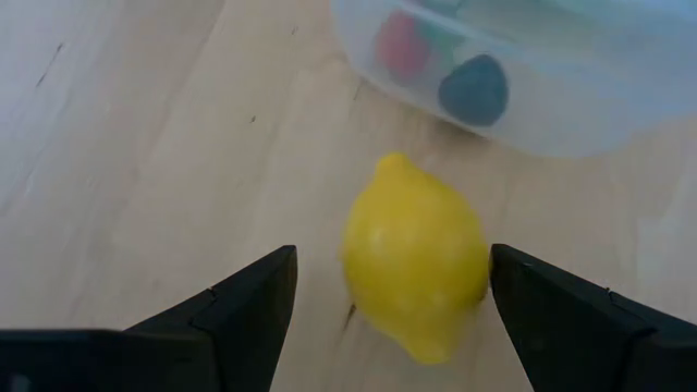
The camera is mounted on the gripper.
- finger alignment to the yellow lemon at pixel (414, 256): 0.01 meters to the right, 0.01 meters up
